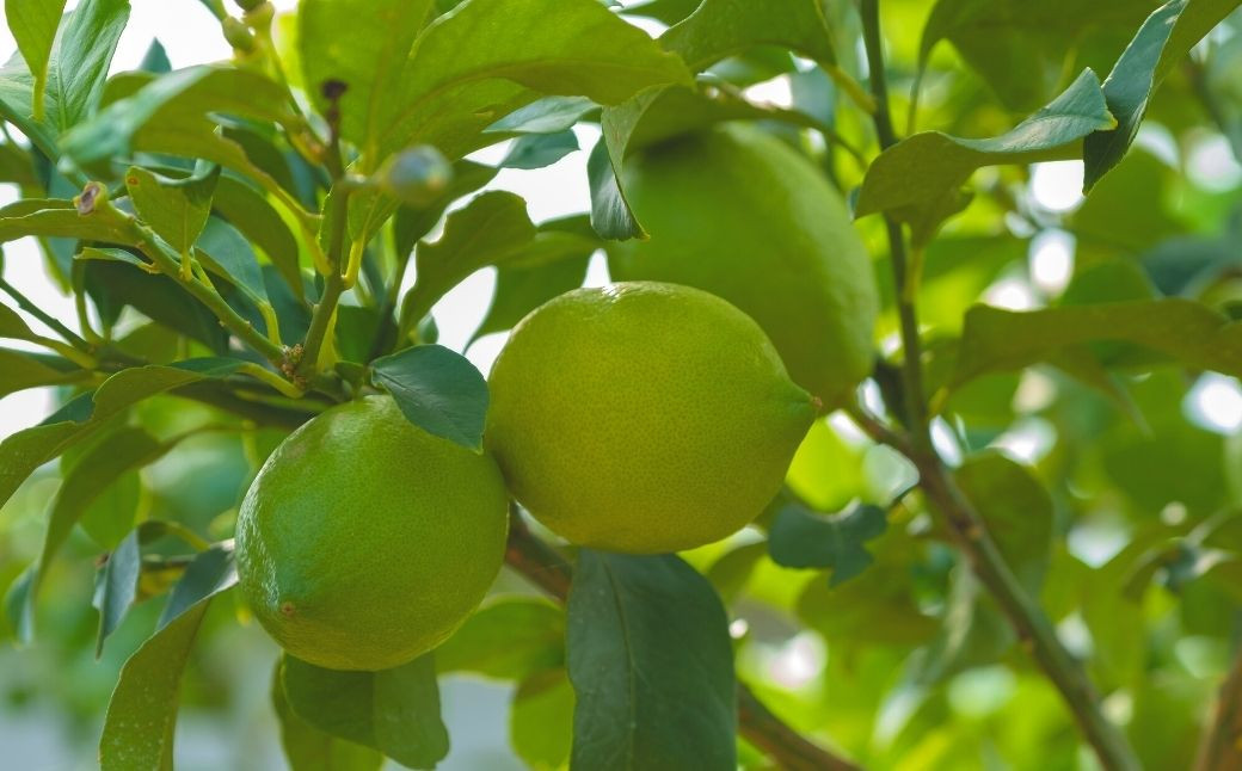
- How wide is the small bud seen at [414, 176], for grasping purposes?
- 14 mm.
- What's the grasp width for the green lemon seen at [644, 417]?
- 67 mm.
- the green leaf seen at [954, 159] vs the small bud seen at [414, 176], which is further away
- The green leaf.
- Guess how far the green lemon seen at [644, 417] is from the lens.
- 497 mm.
